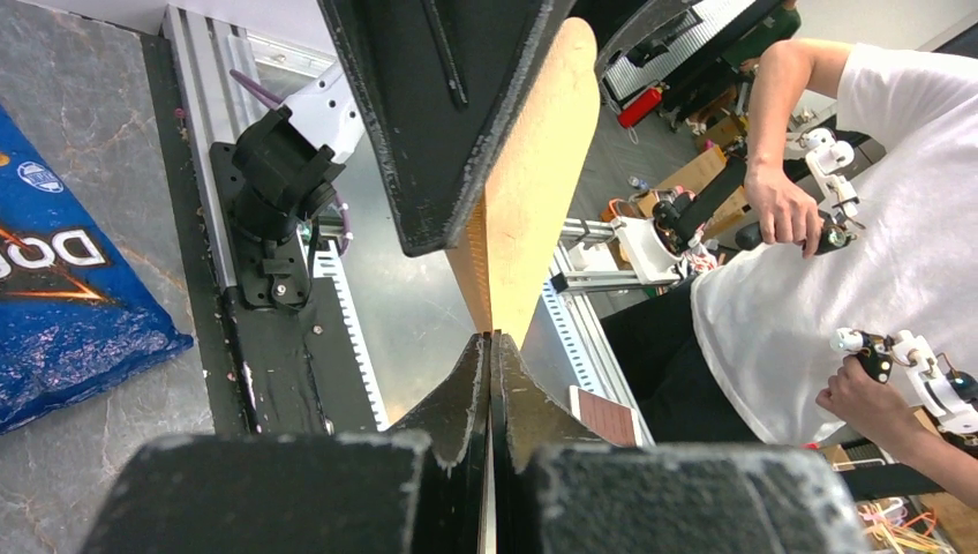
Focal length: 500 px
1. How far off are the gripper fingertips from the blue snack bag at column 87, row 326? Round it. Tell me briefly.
About 14 inches.
